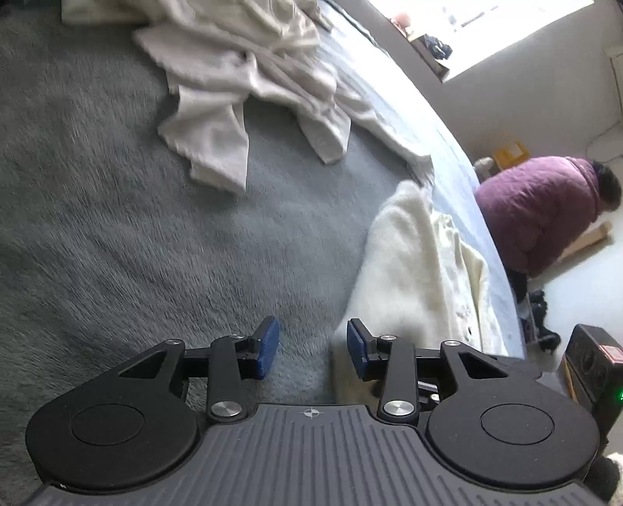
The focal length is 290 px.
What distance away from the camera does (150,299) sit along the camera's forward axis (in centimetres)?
12.2

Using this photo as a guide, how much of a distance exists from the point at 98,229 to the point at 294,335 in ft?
0.42

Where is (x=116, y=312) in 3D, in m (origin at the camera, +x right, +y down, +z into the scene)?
(-0.089, 0.025, 0.107)

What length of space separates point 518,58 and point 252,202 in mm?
2261

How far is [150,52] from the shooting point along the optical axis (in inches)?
6.47

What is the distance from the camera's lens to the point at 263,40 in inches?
9.96

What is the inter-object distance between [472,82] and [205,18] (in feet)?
6.79

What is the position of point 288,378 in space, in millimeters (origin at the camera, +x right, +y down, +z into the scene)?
(-15, 71, 157)

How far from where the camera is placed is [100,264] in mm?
109

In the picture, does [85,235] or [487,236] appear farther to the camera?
[487,236]

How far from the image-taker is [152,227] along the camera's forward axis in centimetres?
13.6

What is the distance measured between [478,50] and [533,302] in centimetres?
183.4

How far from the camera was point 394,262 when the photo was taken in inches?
9.89

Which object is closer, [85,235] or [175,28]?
[85,235]

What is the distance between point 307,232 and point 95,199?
15.1 cm

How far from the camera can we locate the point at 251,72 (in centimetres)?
21.9

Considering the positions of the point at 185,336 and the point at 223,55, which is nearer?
the point at 185,336

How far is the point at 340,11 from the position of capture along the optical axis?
0.85 m

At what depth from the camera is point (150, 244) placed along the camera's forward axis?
0.13 metres

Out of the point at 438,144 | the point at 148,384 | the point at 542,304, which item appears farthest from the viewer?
the point at 542,304

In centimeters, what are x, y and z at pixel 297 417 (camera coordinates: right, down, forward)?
(-0.4, 3.8, 6.0)

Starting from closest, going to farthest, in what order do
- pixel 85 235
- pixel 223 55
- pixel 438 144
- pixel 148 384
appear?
pixel 148 384 → pixel 85 235 → pixel 223 55 → pixel 438 144

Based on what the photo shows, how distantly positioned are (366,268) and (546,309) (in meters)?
1.91
